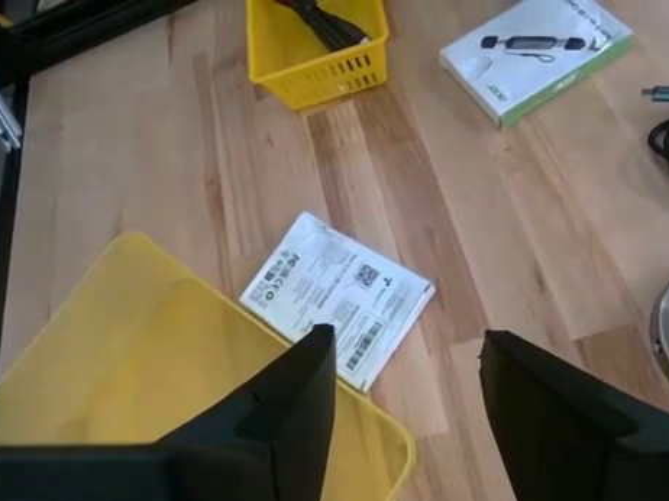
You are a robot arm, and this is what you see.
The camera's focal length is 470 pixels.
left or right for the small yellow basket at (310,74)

left

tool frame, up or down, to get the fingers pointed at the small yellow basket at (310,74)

up

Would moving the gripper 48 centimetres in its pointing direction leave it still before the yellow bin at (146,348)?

nope

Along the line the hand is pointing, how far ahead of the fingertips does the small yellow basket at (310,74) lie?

30.7 centimetres

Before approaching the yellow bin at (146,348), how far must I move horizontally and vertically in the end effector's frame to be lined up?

18.8 centimetres to the left, 13.8 centimetres down

